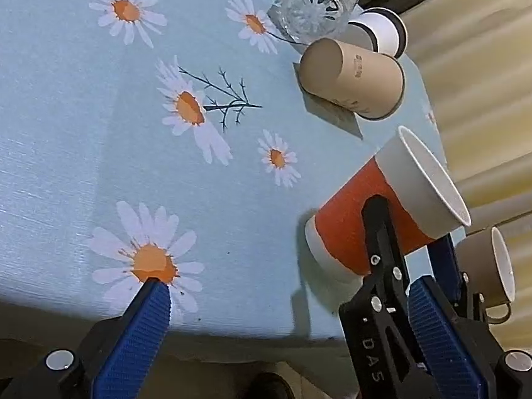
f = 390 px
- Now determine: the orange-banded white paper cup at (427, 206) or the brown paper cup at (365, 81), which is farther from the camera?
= brown paper cup
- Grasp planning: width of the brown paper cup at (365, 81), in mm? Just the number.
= 55
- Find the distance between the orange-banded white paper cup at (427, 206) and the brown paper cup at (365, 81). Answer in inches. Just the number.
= 6.2
